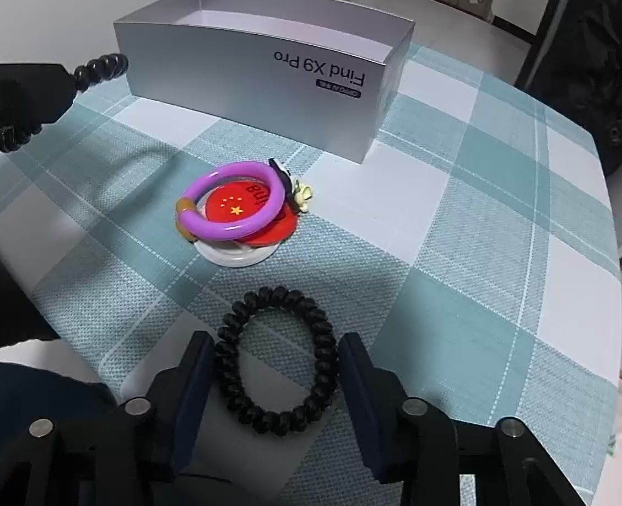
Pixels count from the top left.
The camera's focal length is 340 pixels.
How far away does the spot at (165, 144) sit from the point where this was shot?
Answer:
18.3 centimeters
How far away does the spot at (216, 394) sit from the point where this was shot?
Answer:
11.3 centimeters
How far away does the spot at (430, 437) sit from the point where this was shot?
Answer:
6.6 centimeters
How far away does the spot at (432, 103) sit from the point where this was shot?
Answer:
23.4 centimeters
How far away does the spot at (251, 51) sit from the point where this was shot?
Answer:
15.2 centimeters
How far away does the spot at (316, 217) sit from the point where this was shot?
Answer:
16.3 centimeters
